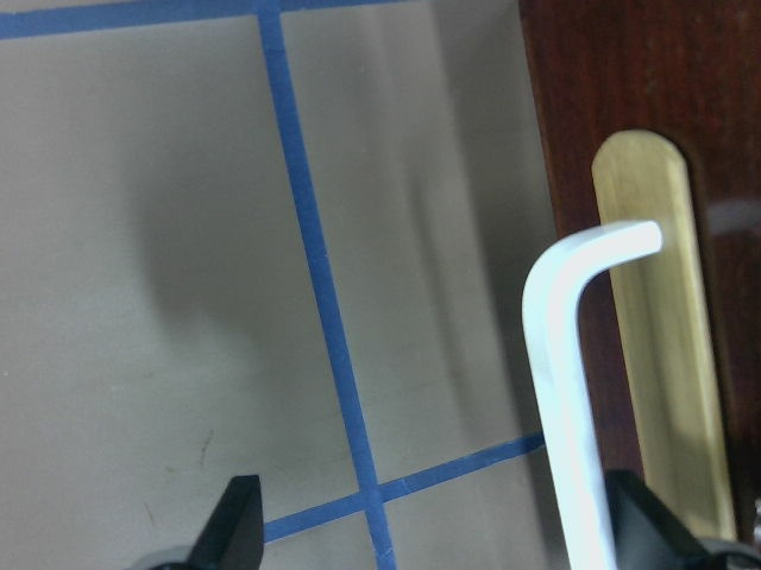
lateral and vertical fingertip move to the white handle at [553, 392]: 3.2 cm right / 3.1 cm up
